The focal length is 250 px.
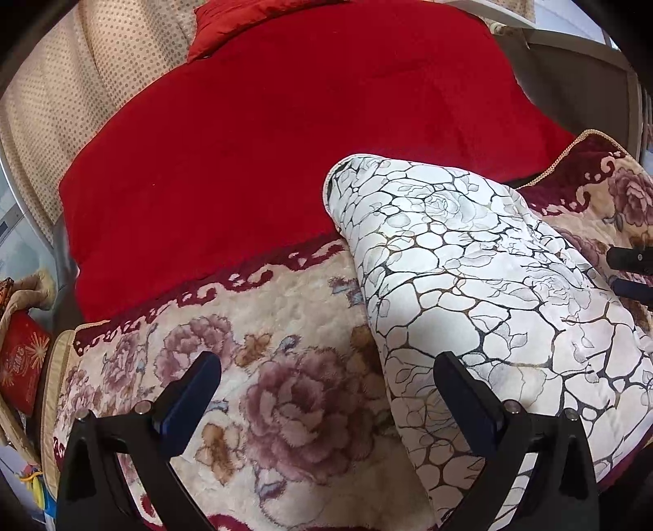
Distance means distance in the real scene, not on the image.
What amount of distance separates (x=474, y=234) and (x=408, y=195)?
67 millimetres

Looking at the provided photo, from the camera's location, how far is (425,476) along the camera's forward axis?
0.09m

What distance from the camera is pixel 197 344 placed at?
0.969ft

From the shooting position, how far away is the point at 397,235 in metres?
0.18

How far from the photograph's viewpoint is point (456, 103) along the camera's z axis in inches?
13.01

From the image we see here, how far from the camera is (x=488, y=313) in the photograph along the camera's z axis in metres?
0.12

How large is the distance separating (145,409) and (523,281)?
8.10 inches

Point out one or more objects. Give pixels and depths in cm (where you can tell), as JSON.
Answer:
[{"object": "folded white garment", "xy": [469, 278], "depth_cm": 13.9}, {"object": "red blanket", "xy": [306, 135], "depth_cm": 37.7}, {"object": "red box", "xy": [22, 363]}, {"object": "beige dotted headboard", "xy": [61, 94]}, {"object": "floral plush blanket", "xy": [285, 392], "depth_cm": 21.3}]

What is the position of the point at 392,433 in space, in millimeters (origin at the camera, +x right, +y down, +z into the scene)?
(49, 111, 152)

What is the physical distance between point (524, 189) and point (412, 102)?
264mm

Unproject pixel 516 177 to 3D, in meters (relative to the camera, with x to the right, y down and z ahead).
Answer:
(0.370, -0.200, 0.347)

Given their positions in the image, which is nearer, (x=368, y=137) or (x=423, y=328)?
(x=423, y=328)

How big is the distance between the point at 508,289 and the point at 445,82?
0.45 metres

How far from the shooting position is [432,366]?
11.7cm

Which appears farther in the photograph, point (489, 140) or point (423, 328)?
point (489, 140)

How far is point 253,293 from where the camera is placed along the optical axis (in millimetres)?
328

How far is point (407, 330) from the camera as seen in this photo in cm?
13.8

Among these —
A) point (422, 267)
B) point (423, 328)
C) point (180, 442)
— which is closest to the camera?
point (180, 442)
